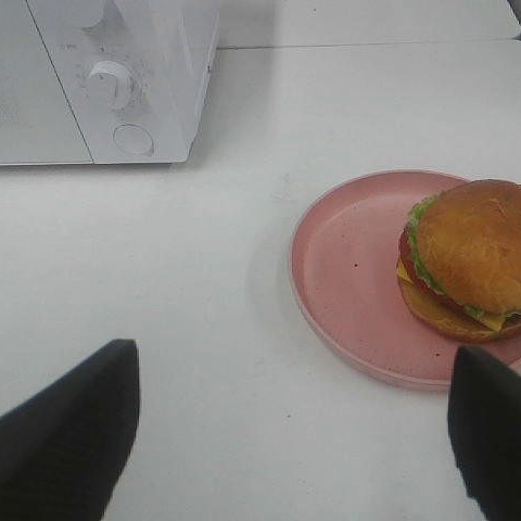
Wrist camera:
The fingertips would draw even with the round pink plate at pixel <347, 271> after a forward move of 0.285 m.
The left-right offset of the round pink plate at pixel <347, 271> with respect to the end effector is 0.043 m right.
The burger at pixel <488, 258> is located 0.237 m from the end effector's fingertips.
